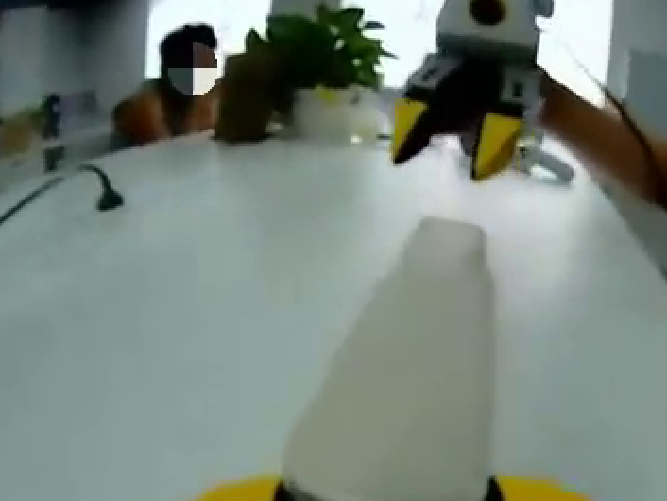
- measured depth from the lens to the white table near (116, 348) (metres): 0.186
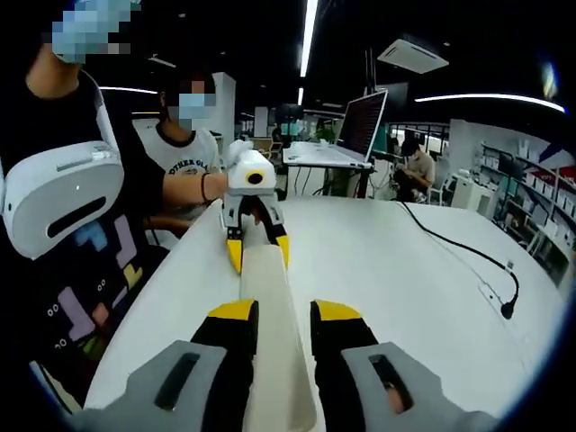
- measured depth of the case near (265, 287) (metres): 0.193
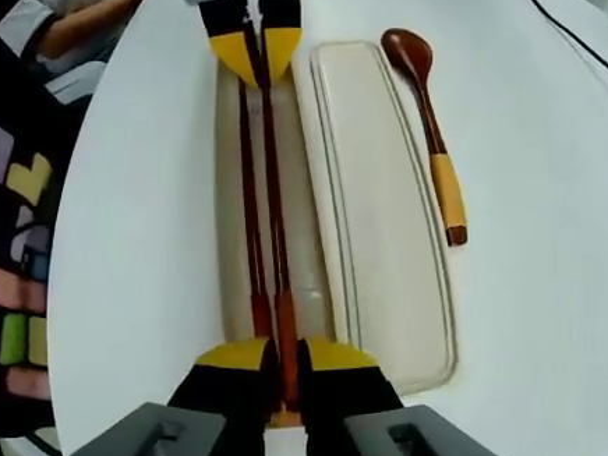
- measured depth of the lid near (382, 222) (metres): 0.156
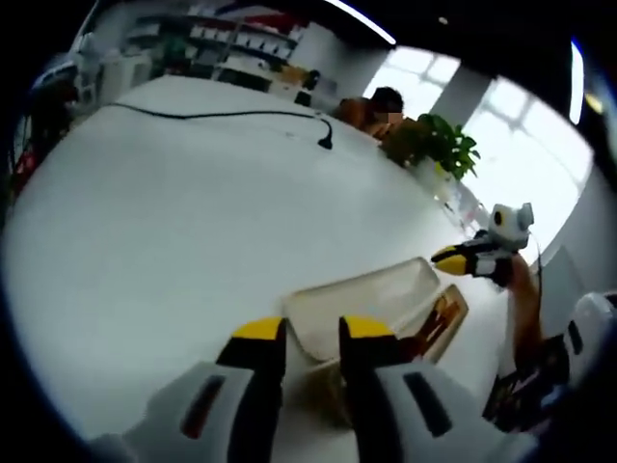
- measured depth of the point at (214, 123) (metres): 0.293
